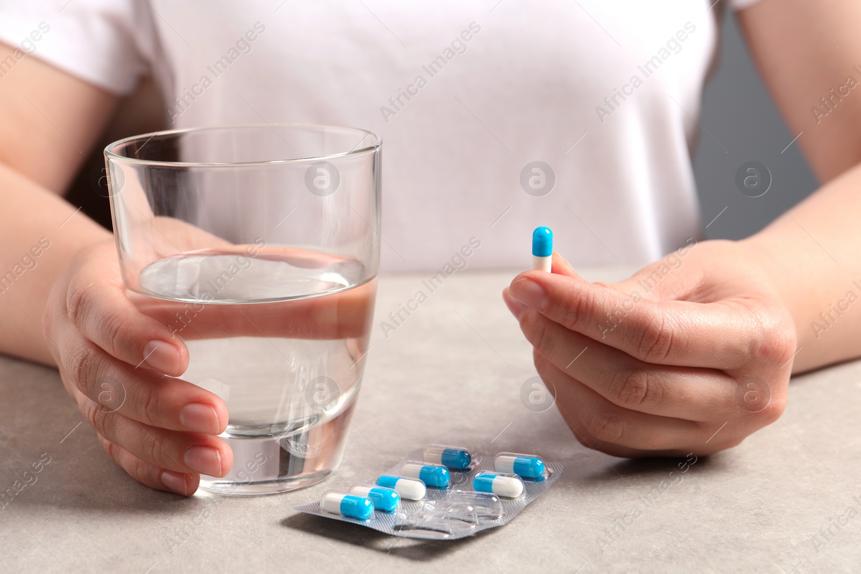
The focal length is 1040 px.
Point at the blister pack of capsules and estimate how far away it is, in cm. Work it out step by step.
Position in the image: (441, 494)
Endpoints: (296, 509), (559, 473)
Size in pixels = sqrt((559 - 296)**2 + (509 - 473)**2) = 265 px
Real size ~ 8.4 cm
Distance from the camera = focal length * real size / size in pixels = 1040 * 8.4 / 265 = 33.0 cm
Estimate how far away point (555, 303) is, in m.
0.328
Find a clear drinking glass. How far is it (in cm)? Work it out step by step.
Position in the image: (258, 280)
Endpoints: (221, 127), (309, 483)
Size in pixels = sqrt((309 - 221)**2 + (483 - 127)**2) = 367 px
Real size ~ 11.4 cm
Distance from the camera = focal length * real size / size in pixels = 1040 * 11.4 / 367 = 32.3 cm
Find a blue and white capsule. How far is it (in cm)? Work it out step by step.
Position in the image: (347, 505)
Endpoints: (320, 499), (373, 510)
Size in pixels = sqrt((373 - 320)**2 + (510 - 499)**2) = 54 px
Real size ~ 1.6 cm
Distance from the camera = focal length * real size / size in pixels = 1040 * 1.6 / 54 = 30.8 cm
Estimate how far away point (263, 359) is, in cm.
32.1
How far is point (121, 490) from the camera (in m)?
0.344
